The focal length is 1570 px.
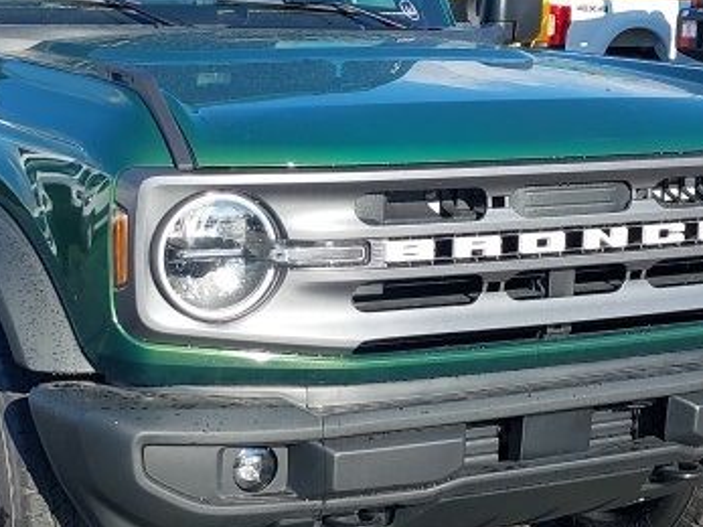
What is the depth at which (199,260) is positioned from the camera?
2.91m

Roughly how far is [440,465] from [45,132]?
1046 millimetres

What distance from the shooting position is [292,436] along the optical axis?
2871 millimetres

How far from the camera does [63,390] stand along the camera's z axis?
9.82 feet

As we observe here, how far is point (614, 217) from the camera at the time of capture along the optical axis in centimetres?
324

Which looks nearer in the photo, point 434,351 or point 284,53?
point 434,351

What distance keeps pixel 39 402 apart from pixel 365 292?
0.66m

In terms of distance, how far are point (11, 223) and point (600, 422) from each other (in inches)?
50.9

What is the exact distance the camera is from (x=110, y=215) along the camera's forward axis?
2901 millimetres

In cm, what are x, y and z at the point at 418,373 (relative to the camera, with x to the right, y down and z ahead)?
(13, 21, 306)

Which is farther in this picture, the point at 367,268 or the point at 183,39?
the point at 183,39

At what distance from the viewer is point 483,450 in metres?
3.12

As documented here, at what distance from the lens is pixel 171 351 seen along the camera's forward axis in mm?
2901

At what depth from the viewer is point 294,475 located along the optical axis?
2926mm

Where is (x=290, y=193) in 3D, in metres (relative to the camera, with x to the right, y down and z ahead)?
(-0.11, -0.13, 2.92)

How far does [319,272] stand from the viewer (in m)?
2.94

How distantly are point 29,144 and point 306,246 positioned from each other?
2.25 ft

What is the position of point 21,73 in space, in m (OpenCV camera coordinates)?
(-0.74, -0.42, 3.46)

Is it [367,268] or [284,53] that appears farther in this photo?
[284,53]

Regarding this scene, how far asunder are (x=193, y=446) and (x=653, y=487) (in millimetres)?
1170

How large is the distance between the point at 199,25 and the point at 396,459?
1701 millimetres
